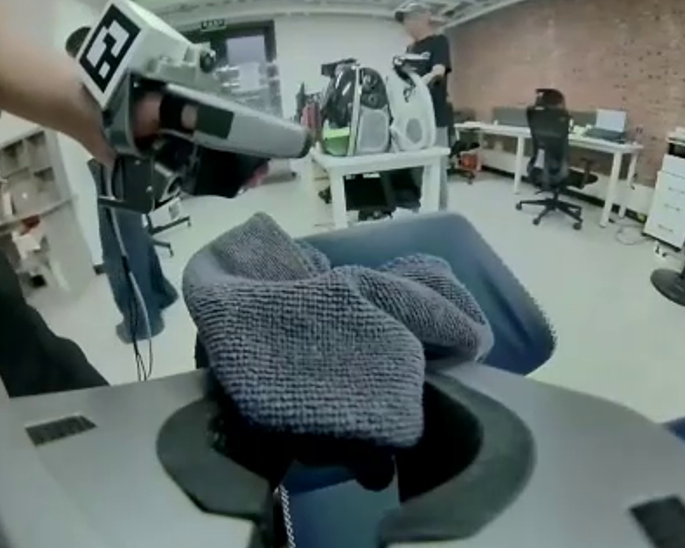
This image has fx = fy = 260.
(1) How much distance separates the camera from the spot at pixel x=494, y=204?
Solution: Approximately 2.59 meters
(2) Tell me how far into the scene the spot @ x=491, y=267 sits, measured from the camera.
Solution: Approximately 0.33 meters
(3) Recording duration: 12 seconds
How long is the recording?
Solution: 12 seconds
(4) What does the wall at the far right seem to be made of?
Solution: Red brick
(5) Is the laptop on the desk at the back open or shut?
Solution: The laptop is open.
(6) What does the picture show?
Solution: A gripper holds a grey textured cloth near a blue container in an office-like room, with another handheld device, people, desks and a black office chair beyond.
